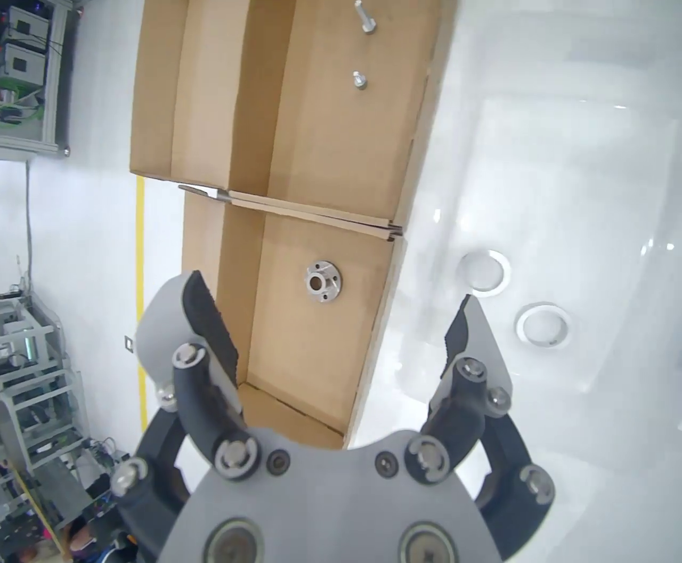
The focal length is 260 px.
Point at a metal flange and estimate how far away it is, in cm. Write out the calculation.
Position in the image: (322, 282)
Opposite edges: (323, 260), (323, 302)
Span in the image = 302 - 260 = 42 px
Physical span ~ 5.7 cm
Distance = focal length * physical span / span in the image = 260 * 5.7 / 42 = 35.3 cm
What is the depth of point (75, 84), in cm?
186.3
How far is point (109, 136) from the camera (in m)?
1.742
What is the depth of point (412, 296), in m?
0.304
